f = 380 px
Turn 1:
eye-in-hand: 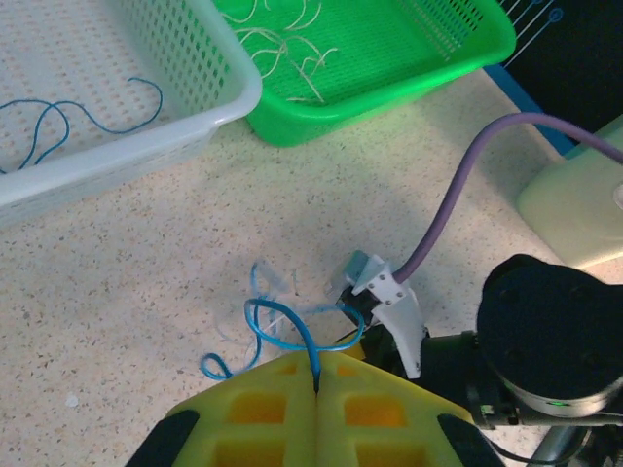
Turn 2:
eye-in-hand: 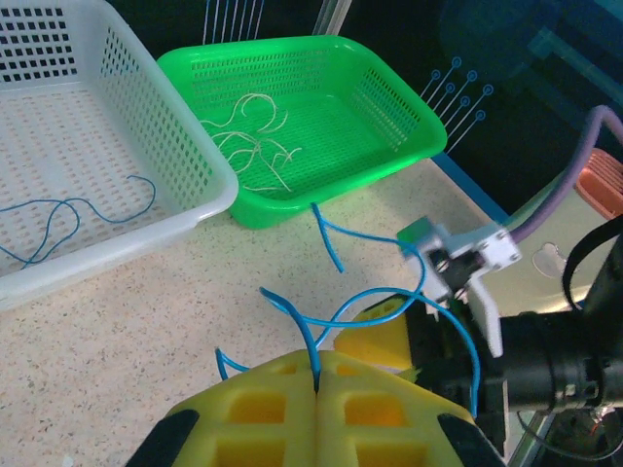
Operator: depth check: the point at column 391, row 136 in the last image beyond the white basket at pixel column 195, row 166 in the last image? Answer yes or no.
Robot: Yes
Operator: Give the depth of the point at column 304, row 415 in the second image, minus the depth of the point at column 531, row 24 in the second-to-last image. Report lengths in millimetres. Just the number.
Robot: -492
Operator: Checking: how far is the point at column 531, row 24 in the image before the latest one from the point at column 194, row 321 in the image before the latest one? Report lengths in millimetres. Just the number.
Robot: 619
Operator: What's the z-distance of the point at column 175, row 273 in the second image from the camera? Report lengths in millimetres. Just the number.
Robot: 408
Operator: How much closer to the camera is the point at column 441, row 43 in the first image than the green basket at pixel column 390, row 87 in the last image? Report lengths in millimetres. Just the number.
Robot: 86
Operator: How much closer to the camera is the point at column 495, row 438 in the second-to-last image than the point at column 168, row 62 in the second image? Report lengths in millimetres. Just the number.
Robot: 100
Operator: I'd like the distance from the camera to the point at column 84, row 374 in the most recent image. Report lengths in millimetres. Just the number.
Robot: 330
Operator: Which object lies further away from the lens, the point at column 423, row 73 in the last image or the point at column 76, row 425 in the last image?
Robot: point at column 423, row 73 in the last image
